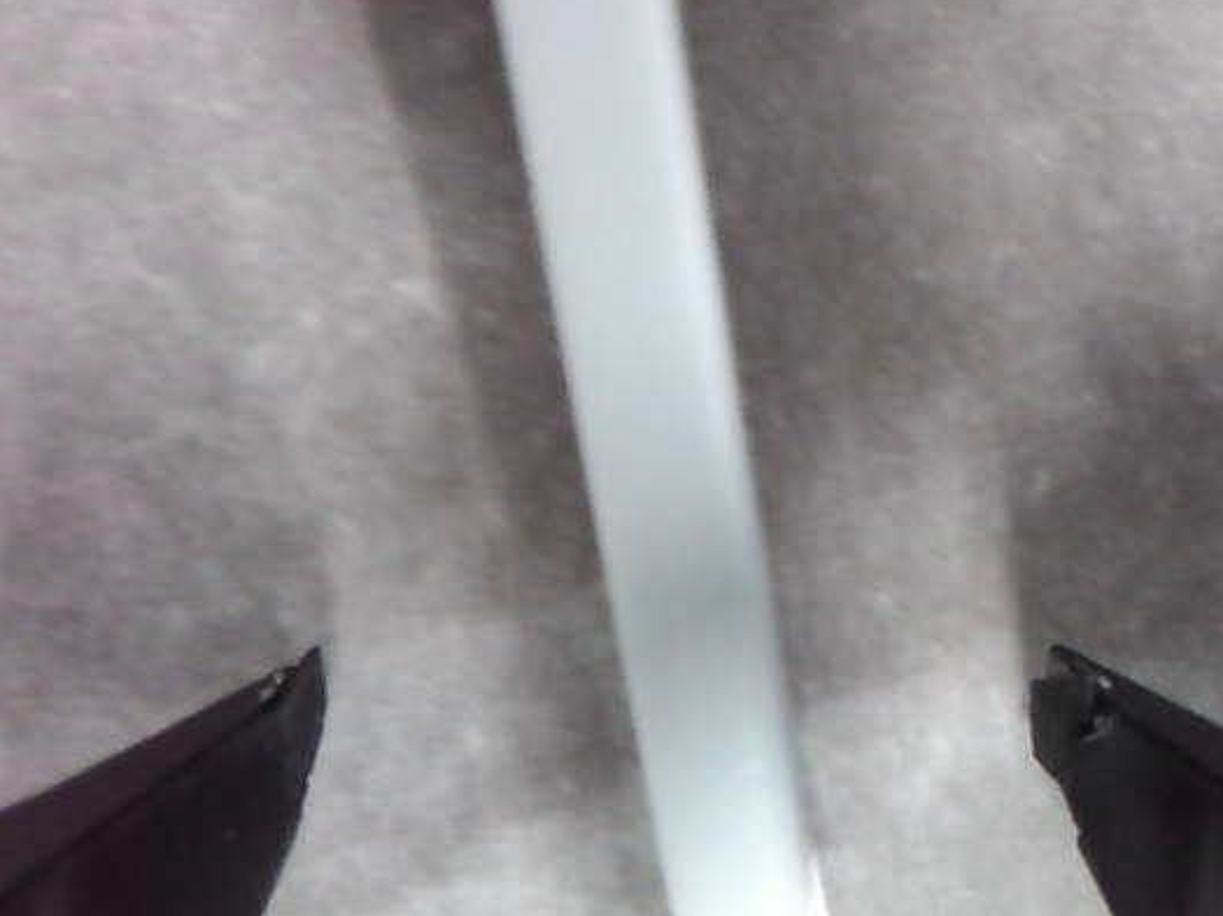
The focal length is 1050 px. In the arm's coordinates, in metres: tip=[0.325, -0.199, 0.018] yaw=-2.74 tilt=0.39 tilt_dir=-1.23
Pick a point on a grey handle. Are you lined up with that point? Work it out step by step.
Grey handle: pixel (655, 497)
Spot straight below the gripper: (685, 686)
Offset right in the picture: about -0.003 m
Offset up in the picture: about 0.023 m
Picture right, in the arm's axes = (cos(yaw), sin(yaw)) = (cos(-2.74), sin(-2.74)) = (-0.920, -0.391)
Picture up, in the arm's axes = (-sin(yaw), cos(yaw)) = (0.391, -0.920)
Move = offset right * picture right + offset up * picture up = -0.003 * (-0.920, -0.391) + 0.023 * (0.391, -0.920) = (0.012, -0.020) m
Target = tip + move = (0.325, -0.199) + (0.012, -0.020) = (0.337, -0.219) m
Length of the move = sqrt(0.012^2 + (-0.020)^2) = 0.023 m
Lined up (within 0.02 m)? 0.023 >= 0.02, so no
